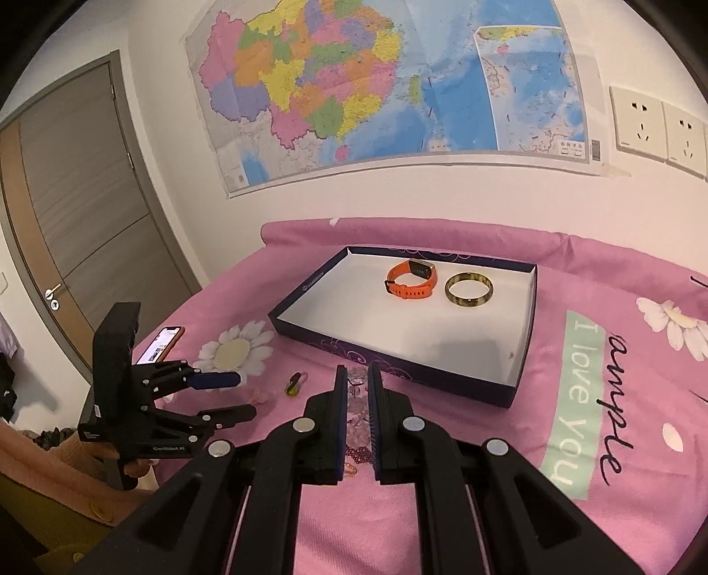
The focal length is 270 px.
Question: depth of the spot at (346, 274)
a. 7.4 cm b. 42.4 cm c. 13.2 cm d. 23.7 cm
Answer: b

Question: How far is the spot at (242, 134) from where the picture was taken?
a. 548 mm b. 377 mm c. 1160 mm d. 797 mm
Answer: a

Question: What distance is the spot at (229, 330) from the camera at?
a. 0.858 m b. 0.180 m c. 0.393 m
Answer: c

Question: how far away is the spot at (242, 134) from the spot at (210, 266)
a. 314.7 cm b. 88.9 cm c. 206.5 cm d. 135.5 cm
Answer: b

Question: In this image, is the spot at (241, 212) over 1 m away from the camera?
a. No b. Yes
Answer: a

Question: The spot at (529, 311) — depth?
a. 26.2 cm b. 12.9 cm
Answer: a

